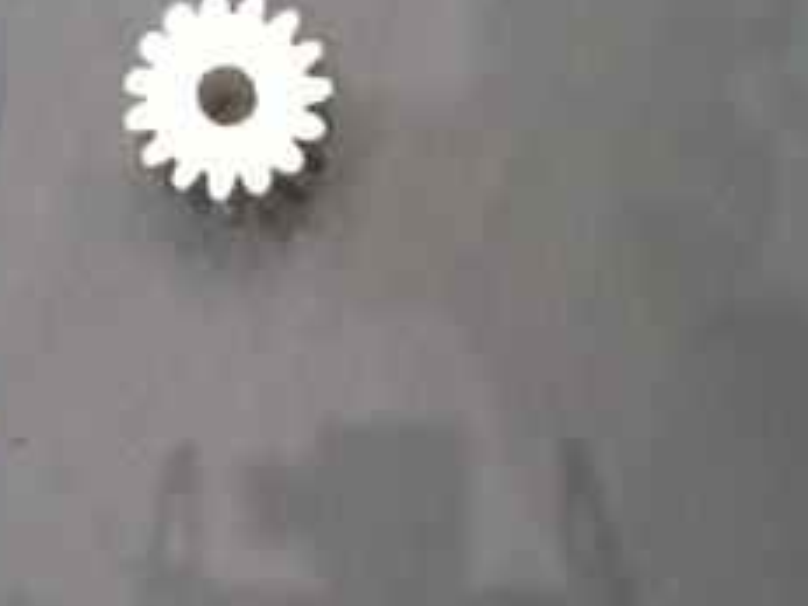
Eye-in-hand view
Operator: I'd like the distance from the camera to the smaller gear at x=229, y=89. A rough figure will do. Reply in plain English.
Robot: Seen from the camera, the smaller gear at x=229, y=89 lies at a depth of 29 centimeters.
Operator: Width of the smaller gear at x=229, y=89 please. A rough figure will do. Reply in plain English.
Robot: The width across the smaller gear at x=229, y=89 works out to 5 centimeters.
